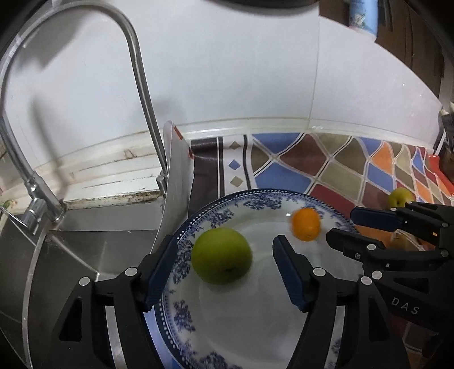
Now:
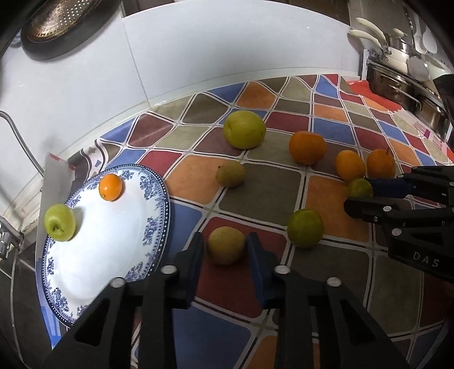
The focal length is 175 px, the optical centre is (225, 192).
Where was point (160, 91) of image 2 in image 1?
[323, 116]
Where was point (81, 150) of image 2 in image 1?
[218, 138]
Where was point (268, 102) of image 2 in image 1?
[389, 165]
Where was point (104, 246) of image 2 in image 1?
hidden
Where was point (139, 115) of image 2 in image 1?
[302, 133]
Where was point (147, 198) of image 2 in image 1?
hidden
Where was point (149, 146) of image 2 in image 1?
[313, 176]
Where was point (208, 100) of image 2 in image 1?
[357, 147]
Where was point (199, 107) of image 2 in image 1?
[350, 150]
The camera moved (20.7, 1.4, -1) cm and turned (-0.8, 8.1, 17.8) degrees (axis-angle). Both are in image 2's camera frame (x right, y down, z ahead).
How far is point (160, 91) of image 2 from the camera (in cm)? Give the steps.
Same point in image 1: (323, 116)
Lens distortion: too large to triangulate
Depth by eye ≈ 27.5 cm
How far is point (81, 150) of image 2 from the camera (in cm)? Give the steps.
Same point in image 1: (218, 138)
Lens distortion: too large to triangulate
Depth by eye ≈ 24.3 cm
